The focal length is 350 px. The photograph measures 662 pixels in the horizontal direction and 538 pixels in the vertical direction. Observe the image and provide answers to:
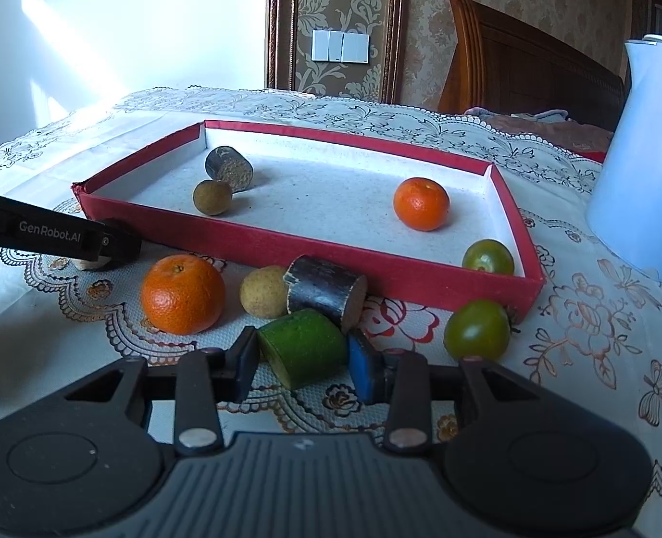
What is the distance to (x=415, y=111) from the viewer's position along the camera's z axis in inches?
22.38

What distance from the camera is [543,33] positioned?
1.12 meters

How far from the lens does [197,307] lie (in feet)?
0.52

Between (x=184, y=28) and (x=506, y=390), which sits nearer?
(x=506, y=390)

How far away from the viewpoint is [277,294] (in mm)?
175

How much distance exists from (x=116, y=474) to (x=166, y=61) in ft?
3.27

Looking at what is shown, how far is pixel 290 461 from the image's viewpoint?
52 millimetres

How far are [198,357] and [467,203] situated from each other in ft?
0.94

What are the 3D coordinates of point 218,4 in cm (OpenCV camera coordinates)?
(-27.5, -67.3, 69.7)

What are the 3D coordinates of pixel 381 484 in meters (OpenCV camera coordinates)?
(0.008, 0.033, 0.048)

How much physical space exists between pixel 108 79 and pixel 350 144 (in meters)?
0.80

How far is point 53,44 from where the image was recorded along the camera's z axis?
57.3 centimetres

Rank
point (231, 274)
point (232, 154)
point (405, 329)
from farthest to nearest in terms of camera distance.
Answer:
1. point (232, 154)
2. point (231, 274)
3. point (405, 329)

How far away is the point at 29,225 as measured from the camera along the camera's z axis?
103mm

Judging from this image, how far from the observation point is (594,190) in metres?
0.32

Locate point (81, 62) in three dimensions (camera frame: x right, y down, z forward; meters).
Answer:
(-0.640, -0.532, 0.647)

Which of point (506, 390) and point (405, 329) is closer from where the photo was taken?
point (506, 390)

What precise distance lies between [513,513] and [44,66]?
1097 mm

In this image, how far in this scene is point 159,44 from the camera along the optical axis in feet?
2.35

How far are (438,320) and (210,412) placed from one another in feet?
0.51

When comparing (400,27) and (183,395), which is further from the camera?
(400,27)

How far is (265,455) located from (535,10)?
71.02 inches

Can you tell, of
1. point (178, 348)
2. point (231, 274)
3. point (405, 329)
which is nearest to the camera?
point (178, 348)
